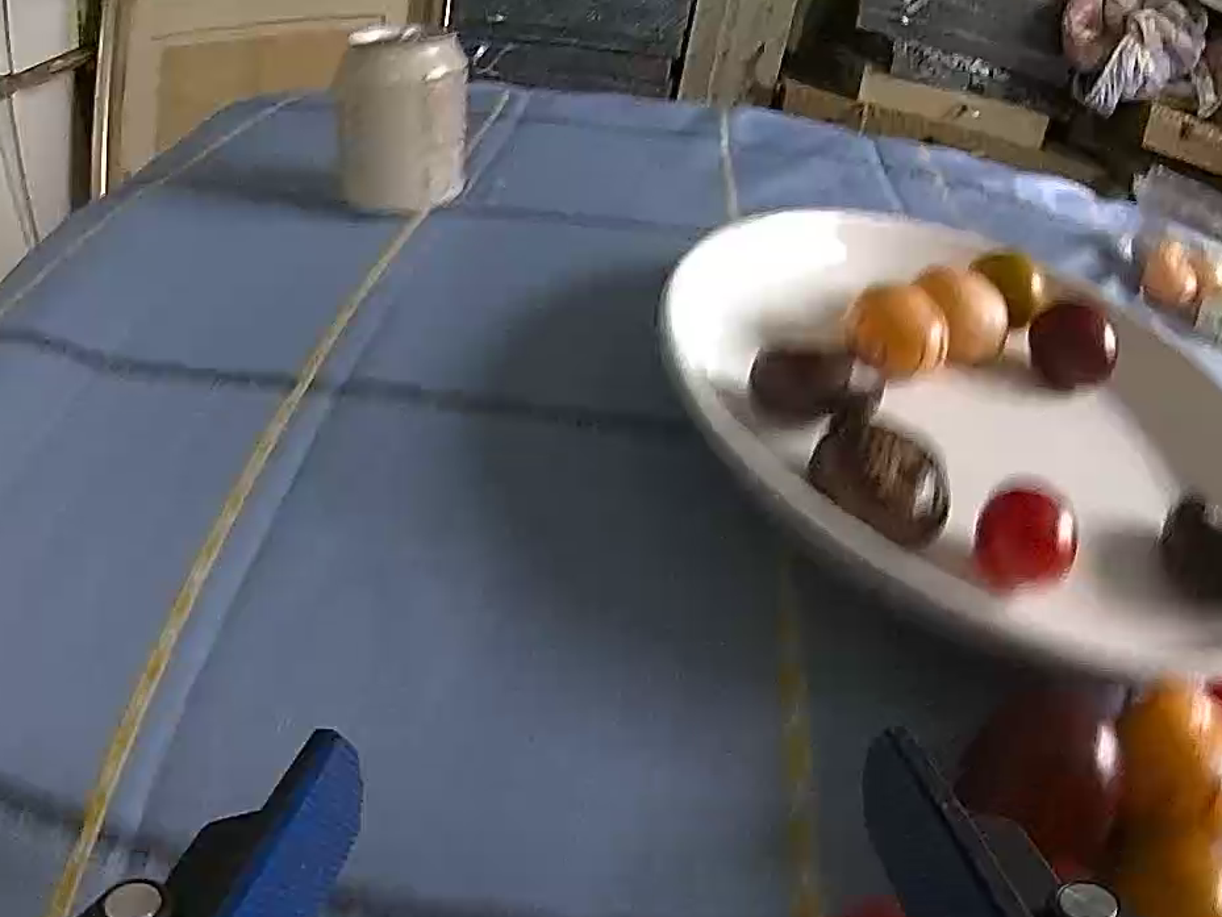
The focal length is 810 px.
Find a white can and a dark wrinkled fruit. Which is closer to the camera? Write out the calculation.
White can: at (401, 79), depth ≈ 31.6 cm
Dark wrinkled fruit: at (876, 471), depth ≈ 20.7 cm
Depths: 20.7 < 31.6
Closer: dark wrinkled fruit
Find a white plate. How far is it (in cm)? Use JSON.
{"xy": [1154, 436], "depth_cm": 28.7}
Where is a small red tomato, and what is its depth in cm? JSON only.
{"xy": [1022, 530], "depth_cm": 19.7}
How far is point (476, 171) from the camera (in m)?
0.415
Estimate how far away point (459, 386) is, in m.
0.267
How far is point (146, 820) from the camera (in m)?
0.147
